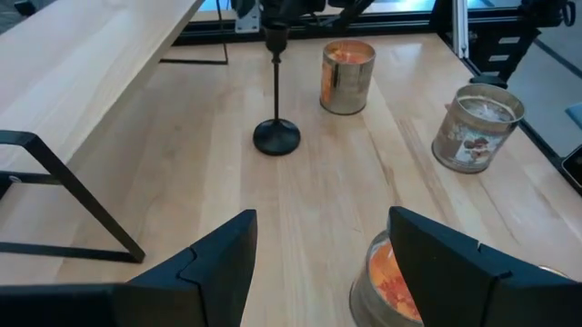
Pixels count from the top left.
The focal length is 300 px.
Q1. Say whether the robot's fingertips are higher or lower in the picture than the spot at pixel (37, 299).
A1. higher

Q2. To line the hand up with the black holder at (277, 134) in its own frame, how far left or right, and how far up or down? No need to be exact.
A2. 1 in to the left / 2 in down

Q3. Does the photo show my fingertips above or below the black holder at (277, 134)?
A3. below

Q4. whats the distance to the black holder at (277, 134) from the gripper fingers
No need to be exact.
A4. 12 in

